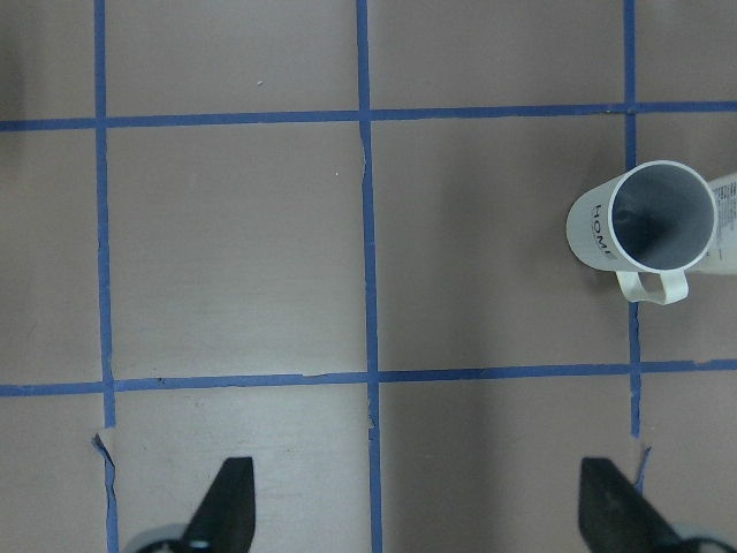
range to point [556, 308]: 48 cm
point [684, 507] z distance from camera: 49 cm
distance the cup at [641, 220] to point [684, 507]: 27 cm
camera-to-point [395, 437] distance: 48 cm
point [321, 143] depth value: 48 cm
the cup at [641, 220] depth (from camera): 48 cm
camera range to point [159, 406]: 48 cm
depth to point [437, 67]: 48 cm
